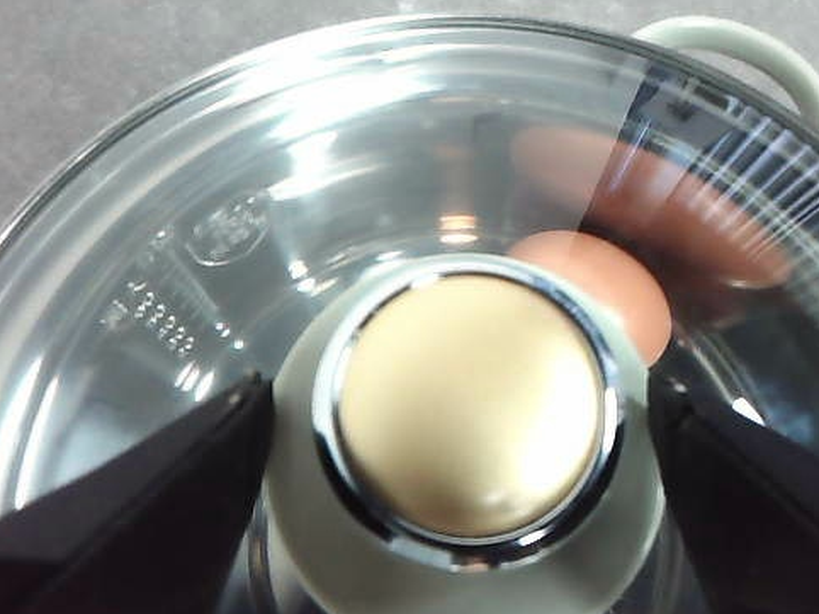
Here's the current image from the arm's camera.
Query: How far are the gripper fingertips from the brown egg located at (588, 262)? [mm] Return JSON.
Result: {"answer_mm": 115}
